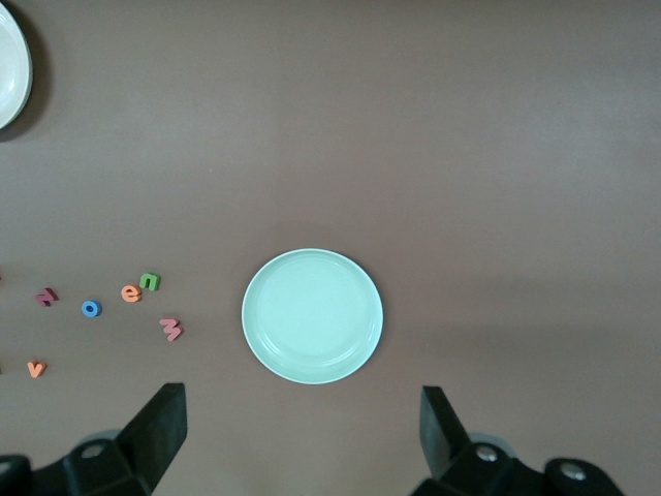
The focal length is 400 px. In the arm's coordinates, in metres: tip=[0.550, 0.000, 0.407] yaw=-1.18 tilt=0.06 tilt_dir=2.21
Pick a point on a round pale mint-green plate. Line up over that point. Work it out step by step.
Round pale mint-green plate: at (313, 309)
Going straight down, the gripper lands at: (338, 256)
Offset right in the image ≈ -0.038 m
Offset up in the image ≈ -0.079 m
Image right, in the arm's axes = (cos(yaw), sin(yaw)) = (cos(-1.18), sin(-1.18)) = (0.381, -0.925)
Image up, in the arm's axes = (-sin(yaw), cos(yaw)) = (0.925, 0.381)
Move = offset right * image right + offset up * image up = -0.038 * (0.381, -0.925) + (-0.079) * (0.925, 0.381) = (-0.088, 0.005) m
Goal = tip + move = (0.550, 0.000) + (-0.088, 0.005) = (0.462, 0.005) m
Length of the move = sqrt((-0.088)^2 + 0.005^2) = 0.088 m
Already lined up (within 0.02 m)? 0.088 >= 0.02, so no
